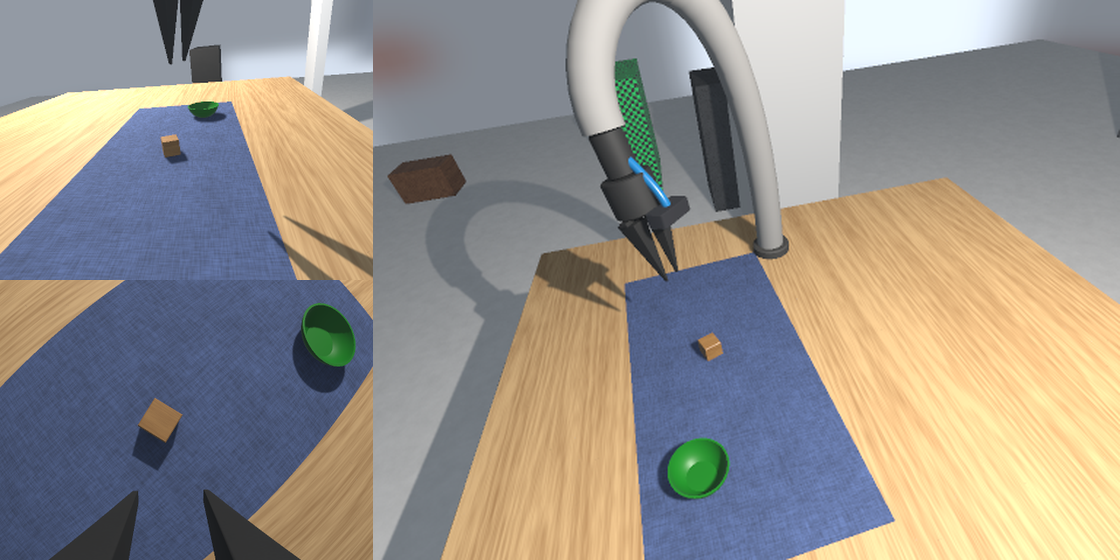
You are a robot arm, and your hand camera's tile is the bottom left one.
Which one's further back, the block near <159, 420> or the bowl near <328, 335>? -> bowl
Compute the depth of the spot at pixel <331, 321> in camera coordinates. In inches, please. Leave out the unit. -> 12.2
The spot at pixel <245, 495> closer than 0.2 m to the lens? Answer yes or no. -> No
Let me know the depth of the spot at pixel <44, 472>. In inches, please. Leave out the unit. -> 10.5
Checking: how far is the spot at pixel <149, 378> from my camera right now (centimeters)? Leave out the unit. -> 29.0
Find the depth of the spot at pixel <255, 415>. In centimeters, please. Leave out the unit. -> 30.0
